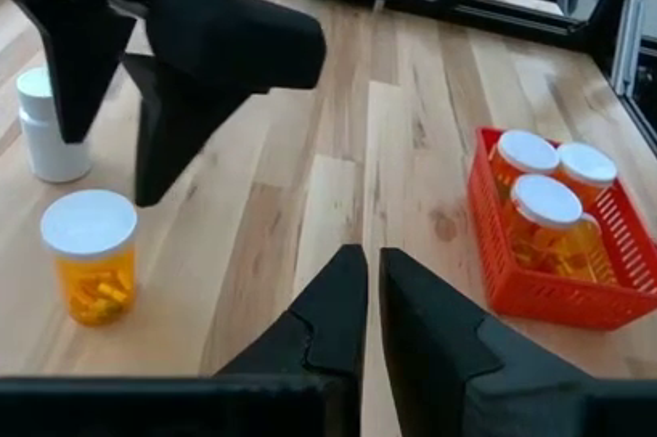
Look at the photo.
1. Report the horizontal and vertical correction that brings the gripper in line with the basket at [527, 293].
0.114 metres to the right, then 0.122 metres down
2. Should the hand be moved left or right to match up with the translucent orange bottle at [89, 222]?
Left
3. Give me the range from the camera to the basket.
~0.328 metres
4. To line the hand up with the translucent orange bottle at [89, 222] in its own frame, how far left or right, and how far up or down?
0.131 metres to the left, then 0.051 metres down
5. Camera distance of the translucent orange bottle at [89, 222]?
~0.259 metres
